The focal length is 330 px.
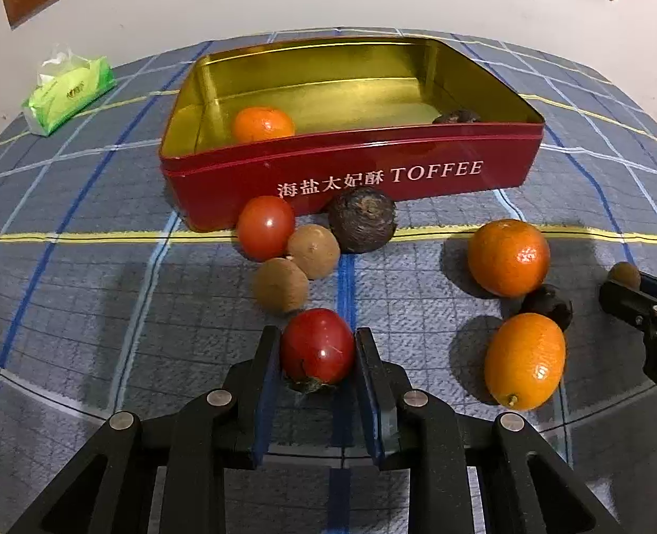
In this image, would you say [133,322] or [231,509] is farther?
[133,322]

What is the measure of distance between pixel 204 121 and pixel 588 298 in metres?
0.315

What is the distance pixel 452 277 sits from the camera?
15.6cm

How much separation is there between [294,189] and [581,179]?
237 millimetres

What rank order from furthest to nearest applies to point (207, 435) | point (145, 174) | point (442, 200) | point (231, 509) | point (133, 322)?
point (145, 174) → point (442, 200) → point (133, 322) → point (231, 509) → point (207, 435)

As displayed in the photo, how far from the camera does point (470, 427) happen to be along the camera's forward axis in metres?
0.072

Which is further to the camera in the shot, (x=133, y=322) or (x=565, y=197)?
(x=565, y=197)

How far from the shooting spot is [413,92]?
27.4 cm

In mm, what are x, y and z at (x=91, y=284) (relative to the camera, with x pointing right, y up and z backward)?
(-140, -13, -156)

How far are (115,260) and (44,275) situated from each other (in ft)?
0.218

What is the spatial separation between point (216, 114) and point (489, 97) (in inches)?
9.35

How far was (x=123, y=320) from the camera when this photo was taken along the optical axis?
0.143 metres

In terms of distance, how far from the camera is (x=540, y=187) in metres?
0.198

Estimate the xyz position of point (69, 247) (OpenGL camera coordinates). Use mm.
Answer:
(-179, 11, -173)

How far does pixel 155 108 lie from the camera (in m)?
0.283

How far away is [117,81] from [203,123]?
298mm

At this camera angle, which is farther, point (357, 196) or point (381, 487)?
point (357, 196)

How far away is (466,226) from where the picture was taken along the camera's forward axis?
17.3 centimetres

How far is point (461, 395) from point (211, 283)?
0.128 meters

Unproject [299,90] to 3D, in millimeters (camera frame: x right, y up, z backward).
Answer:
(-27, 166, -275)

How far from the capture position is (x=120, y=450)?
0.054 m

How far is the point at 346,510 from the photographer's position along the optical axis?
3.81 inches

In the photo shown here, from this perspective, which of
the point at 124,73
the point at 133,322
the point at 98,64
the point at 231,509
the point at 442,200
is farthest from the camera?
the point at 124,73
